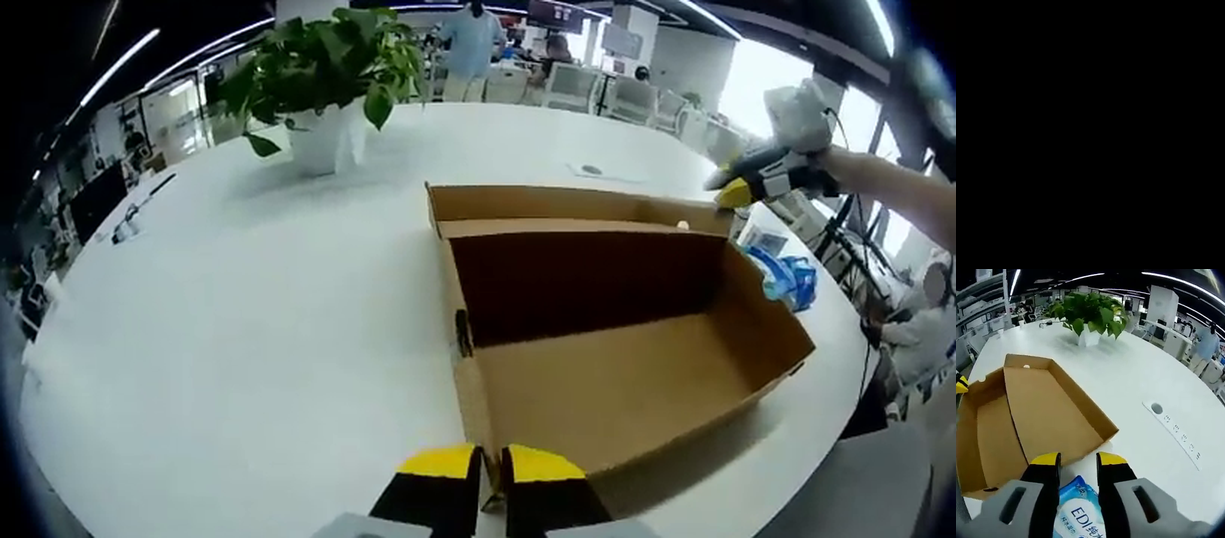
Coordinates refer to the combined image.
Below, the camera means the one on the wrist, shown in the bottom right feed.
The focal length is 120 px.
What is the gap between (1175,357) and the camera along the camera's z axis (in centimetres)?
210.2

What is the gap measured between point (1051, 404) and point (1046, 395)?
2.9 centimetres

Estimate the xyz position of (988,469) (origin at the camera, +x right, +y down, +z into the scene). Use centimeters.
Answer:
(-21.8, 14.9, 15.3)

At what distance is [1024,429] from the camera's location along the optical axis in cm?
15.3

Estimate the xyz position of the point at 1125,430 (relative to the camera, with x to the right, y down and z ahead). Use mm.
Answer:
(84, 62, 262)

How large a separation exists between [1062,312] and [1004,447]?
1.755ft

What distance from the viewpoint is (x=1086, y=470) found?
7.82 inches

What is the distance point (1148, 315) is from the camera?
11.418ft

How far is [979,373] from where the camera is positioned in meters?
0.372

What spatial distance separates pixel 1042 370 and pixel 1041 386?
0.327 feet

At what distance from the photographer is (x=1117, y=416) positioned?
286 millimetres

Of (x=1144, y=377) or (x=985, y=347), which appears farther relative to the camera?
(x=985, y=347)

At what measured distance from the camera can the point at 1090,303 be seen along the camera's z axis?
345 mm

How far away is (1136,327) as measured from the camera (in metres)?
2.133

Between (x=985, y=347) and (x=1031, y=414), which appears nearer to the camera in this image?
(x=1031, y=414)

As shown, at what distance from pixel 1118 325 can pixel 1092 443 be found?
0.465 m

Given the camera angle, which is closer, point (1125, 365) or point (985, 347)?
point (1125, 365)
